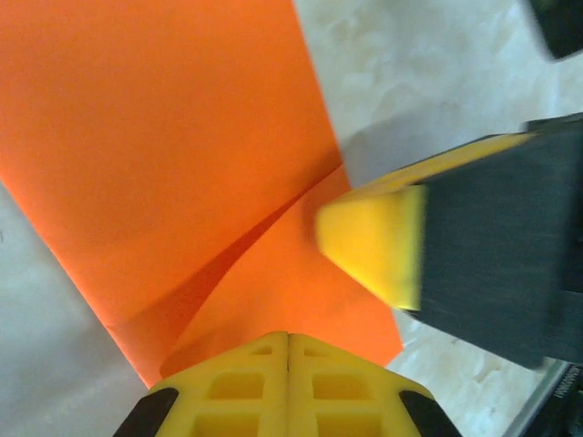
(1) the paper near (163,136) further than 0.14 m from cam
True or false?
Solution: false
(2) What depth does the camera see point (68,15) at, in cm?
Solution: around 8.4 cm
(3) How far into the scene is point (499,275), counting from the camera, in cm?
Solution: around 8.5 cm
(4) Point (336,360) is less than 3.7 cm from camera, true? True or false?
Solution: false
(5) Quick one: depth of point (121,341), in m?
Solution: around 0.100 m
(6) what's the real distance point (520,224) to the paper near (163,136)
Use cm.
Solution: around 9.3 cm
